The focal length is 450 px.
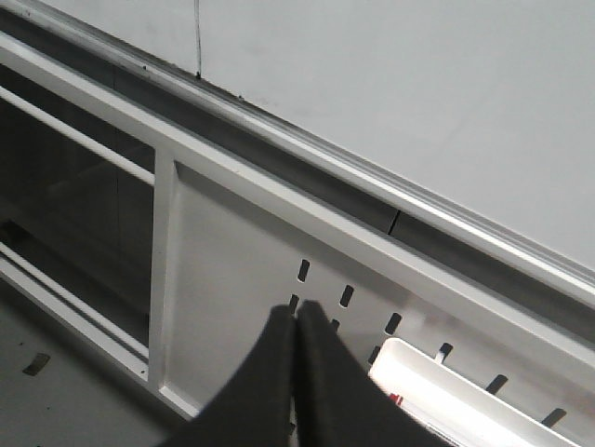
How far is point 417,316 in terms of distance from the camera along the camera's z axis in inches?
12.94

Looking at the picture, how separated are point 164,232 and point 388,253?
21.6cm

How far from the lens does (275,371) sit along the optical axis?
0.267 feet

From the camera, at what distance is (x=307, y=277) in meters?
0.368

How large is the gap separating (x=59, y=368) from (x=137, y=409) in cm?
18.9

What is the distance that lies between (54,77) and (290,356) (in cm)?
39.8

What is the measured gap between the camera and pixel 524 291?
0.909 feet

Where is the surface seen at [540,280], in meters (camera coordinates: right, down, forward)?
(0.136, 0.038, 0.260)

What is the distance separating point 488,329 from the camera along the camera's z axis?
0.293 meters

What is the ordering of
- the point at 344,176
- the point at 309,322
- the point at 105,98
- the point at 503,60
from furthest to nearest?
1. the point at 105,98
2. the point at 344,176
3. the point at 503,60
4. the point at 309,322

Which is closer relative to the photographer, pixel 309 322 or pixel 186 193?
pixel 309 322

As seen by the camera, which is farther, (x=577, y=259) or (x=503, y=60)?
(x=577, y=259)

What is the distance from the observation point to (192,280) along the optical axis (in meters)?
0.448

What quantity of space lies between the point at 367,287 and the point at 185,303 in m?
0.219

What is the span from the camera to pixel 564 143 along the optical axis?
0.223 meters

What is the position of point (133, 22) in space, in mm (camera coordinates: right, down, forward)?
(-119, -135, 326)

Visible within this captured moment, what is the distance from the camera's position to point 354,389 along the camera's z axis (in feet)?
0.247

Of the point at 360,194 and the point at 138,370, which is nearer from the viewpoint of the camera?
the point at 360,194

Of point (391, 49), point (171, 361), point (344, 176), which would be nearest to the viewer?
point (391, 49)

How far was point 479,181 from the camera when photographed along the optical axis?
0.831 ft

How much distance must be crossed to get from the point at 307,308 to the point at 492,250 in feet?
0.626

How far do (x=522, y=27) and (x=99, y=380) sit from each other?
99.8cm

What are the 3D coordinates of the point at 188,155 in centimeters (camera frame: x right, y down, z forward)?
(-8.7, -4.5, 35.4)
